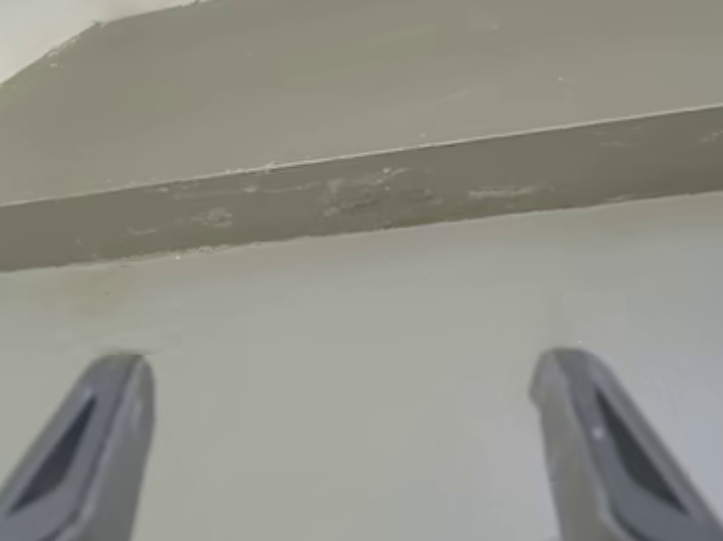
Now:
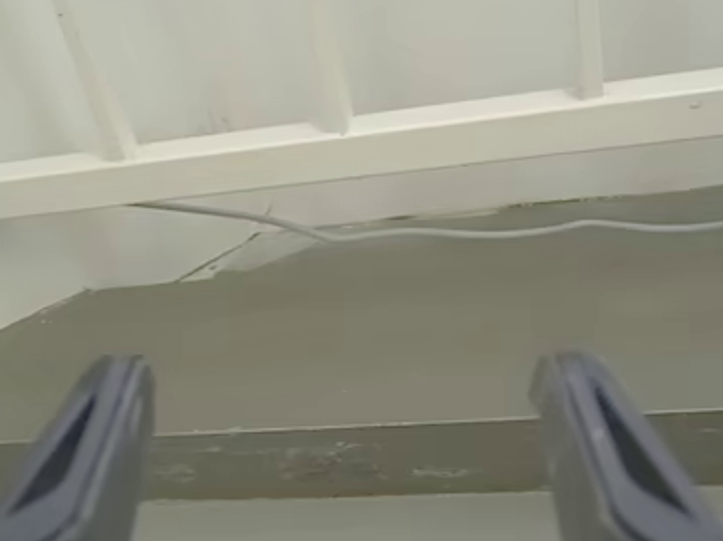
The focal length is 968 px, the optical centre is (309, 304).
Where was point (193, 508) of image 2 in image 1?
[235, 253]
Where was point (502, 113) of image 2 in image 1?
out of view
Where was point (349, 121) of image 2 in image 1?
out of view
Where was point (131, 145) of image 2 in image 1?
out of view
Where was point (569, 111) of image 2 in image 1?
out of view
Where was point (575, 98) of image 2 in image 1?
out of view
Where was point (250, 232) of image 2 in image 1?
out of view
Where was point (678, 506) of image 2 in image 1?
on the gripper
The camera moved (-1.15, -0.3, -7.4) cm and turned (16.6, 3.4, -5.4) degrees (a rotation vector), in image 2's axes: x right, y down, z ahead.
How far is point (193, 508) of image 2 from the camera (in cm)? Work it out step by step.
Match in image 1: (235, 253)
Lens distortion: small
With the camera's turn undone = (235, 253) rotated by (-16.6, -3.4, 5.4) degrees = (166, 528)
Shift in x = 166 - 193 = -27 px
Pixels from centre = 166 - 309 = -143 px
Depth = (focal length * move right - pixels from centre * move ahead) / shift = (968 * (-1.15) - (-143) * (-7.4)) / (-27) = (-1113.2 - 1058.2) / (-27) = -2171.4 / (-27) = 80.4 cm
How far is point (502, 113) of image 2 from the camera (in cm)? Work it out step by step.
Match in image 1: out of view, so can't triangulate
Depth by eye: about 72.3 cm
